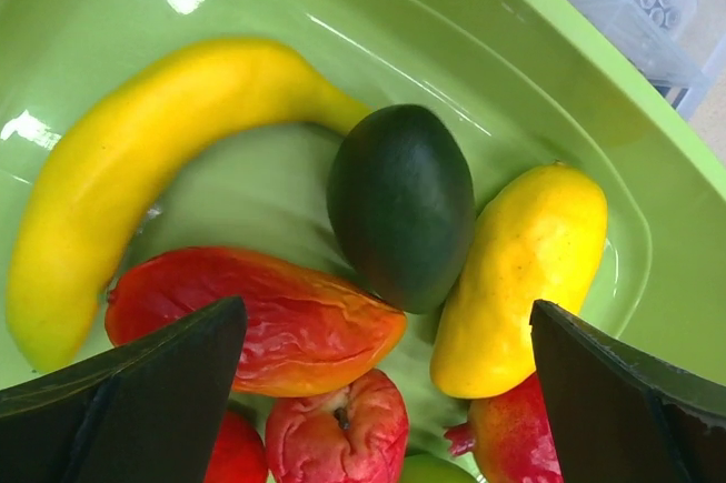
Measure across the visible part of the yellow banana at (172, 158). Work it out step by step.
Actual size ≈ 12.9 cm
Opposite edges: (6, 297), (298, 54)
Size in pixels = √((298 - 6)² + (297 - 54)²) = 380 px
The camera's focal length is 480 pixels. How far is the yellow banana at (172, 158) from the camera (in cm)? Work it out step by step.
Distance from the camera = focal length · actual size / size in pixels = 480 · 12.9 / 380 = 16.3 cm
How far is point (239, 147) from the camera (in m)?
0.194
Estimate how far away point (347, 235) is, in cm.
17.7
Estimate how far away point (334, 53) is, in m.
0.193
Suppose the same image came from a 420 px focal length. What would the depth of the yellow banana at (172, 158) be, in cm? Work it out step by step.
Distance from the camera = focal length · actual size / size in pixels = 420 · 12.9 / 380 = 14.3 cm
